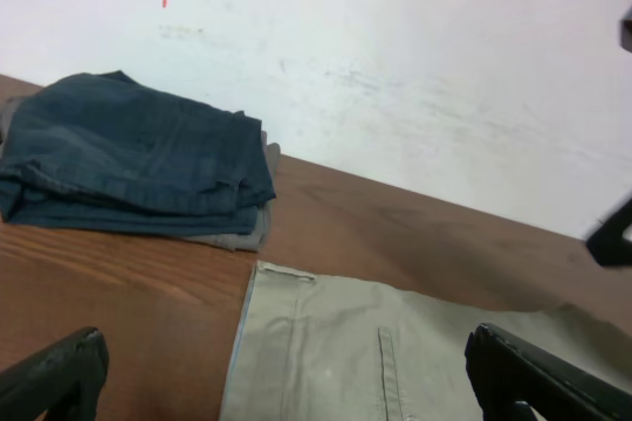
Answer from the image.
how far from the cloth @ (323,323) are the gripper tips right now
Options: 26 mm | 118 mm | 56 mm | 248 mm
248 mm
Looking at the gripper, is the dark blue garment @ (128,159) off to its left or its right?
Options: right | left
left
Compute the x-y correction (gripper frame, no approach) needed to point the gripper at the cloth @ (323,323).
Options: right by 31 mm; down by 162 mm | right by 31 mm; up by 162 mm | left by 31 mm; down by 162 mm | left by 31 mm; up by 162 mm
right by 31 mm; down by 162 mm
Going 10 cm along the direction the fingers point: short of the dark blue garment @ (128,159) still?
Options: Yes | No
Yes
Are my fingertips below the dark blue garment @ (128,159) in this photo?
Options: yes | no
yes
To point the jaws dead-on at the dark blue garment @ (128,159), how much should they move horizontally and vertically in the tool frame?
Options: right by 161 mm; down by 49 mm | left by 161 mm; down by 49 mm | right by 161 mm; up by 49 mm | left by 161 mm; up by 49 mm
left by 161 mm; down by 49 mm
